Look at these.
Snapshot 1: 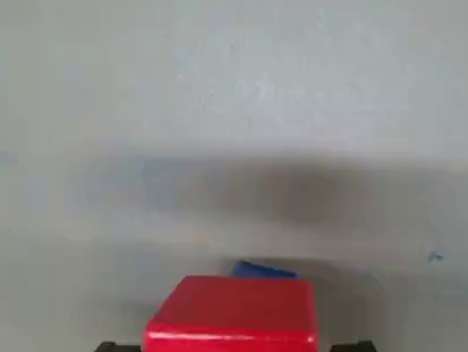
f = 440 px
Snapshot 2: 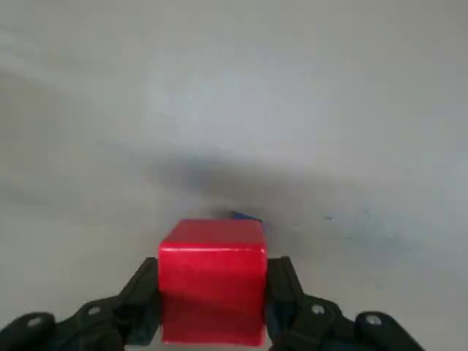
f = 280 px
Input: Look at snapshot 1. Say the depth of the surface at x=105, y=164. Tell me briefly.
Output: Measured from the camera, the surface at x=105, y=164 is 228 millimetres away.
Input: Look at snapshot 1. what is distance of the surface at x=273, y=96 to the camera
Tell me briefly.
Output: The distance between the lens and the surface at x=273, y=96 is 214 millimetres.
